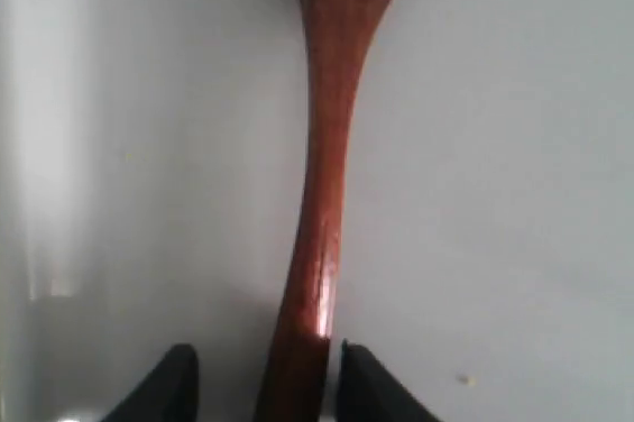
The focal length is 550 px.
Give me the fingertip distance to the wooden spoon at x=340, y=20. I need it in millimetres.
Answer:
76 millimeters
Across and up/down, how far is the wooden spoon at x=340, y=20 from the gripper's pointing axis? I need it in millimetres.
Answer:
14 millimeters right and 74 millimeters up
